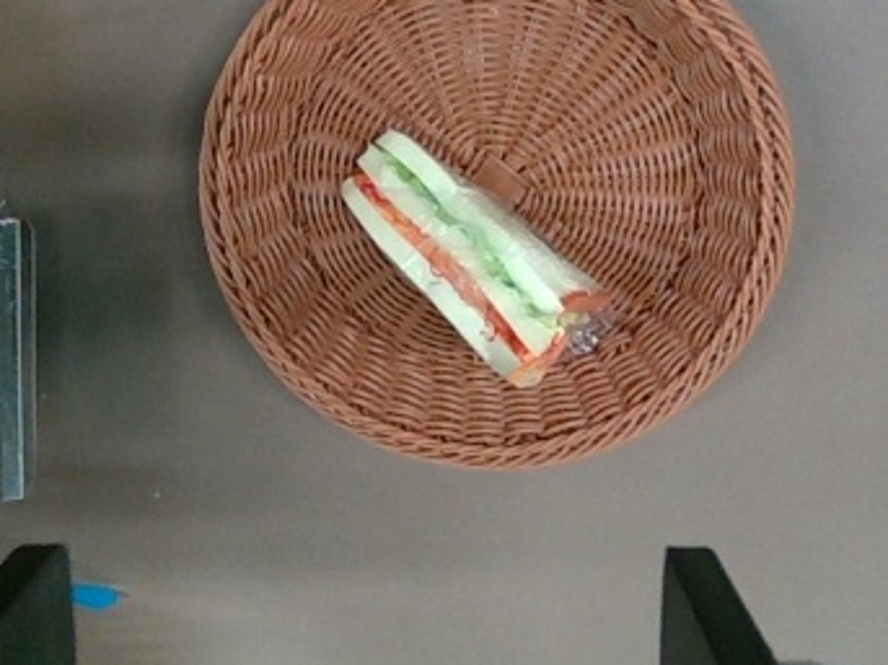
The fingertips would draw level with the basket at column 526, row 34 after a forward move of 0.369 meters.
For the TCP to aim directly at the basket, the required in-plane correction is 0.053 meters right and 0.098 meters up.
